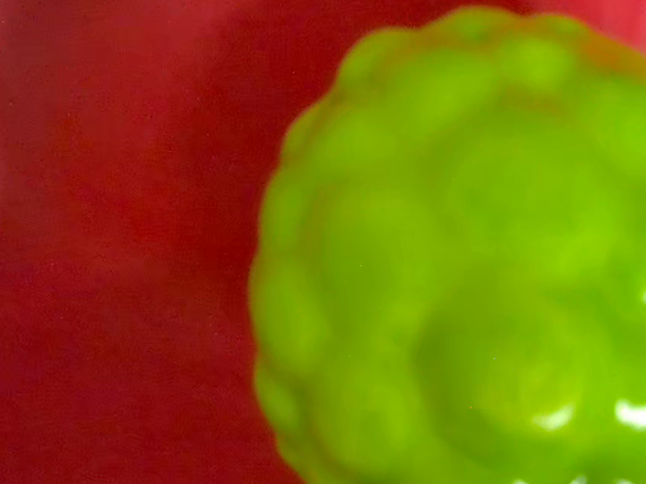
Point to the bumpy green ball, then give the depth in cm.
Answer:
(523, 298), 5.0 cm

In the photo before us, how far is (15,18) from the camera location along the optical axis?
0.077 m

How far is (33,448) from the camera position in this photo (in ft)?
0.301

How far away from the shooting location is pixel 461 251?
54 millimetres

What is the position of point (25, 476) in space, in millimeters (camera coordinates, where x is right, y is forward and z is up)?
(-46, 91, -36)

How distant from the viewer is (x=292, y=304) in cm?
6.3

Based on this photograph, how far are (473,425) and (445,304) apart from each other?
0.012m

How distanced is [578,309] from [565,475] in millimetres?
17

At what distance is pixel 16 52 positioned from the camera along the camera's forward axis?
0.254ft

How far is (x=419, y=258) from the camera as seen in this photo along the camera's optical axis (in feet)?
0.181

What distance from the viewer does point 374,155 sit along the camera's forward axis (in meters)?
0.062

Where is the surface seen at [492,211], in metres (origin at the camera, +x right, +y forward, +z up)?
(0.018, 0.053, 0.003)

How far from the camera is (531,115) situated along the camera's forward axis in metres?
0.056

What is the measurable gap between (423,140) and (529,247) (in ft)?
0.055
